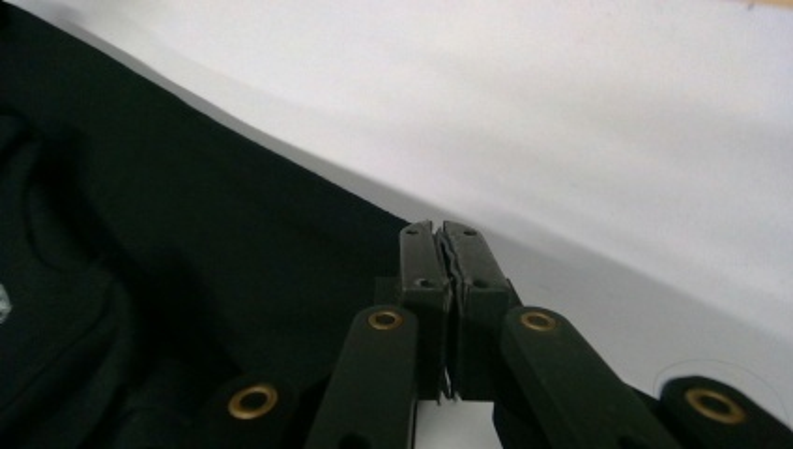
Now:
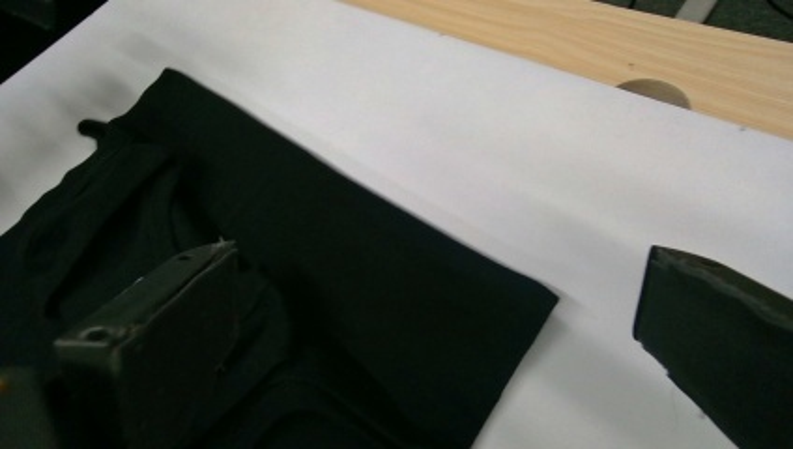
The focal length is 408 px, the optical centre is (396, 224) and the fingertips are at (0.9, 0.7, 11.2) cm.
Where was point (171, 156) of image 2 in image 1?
[24, 129]
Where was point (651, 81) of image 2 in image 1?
out of view
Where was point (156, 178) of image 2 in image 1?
[8, 157]
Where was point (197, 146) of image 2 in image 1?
[70, 115]
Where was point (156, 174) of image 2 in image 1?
[10, 154]
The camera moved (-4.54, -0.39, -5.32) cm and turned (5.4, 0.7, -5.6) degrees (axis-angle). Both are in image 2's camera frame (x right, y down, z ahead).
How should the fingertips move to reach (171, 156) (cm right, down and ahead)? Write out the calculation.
Match in image 1: (24, 129)
Lens distortion: small
Without the rotation = (24, 129) rotated by (-5.4, -0.7, 5.6) degrees = (32, 132)
Disparity in x = 32 - 171 = -139 px
Pixels from centre = 32 - 396 = -364 px
Depth = (focal length * move right - pixels from centre * move ahead) / disparity = (408 * (-4.54) - (-364) * (-5.32)) / (-139) = (-1852.32 - 1936.48) / (-139) = -3788.8 / (-139) = 27.3 cm
Right of the camera: about -15.2 cm
Down from the camera: about -4.6 cm
From the fingertips = (right, down, depth) - fingertips = (-15.2, -4.6, 27.3) - (0.9, 0.7, 11.2) = (-16.1, -5.3, 16.1) cm
Is that point where the fingertips would close? no
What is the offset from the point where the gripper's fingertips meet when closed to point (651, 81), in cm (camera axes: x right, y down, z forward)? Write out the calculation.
Match in image 1: out of view, so can't triangulate
Depth: about 27.0 cm
Right of the camera: about 17.1 cm
Down from the camera: about -9.6 cm
From the fingertips = (right, down, depth) - fingertips = (17.1, -9.6, 27.0) - (0.9, 0.7, 11.2) = (16.2, -10.3, 15.8) cm
Is that point where the fingertips would close? no
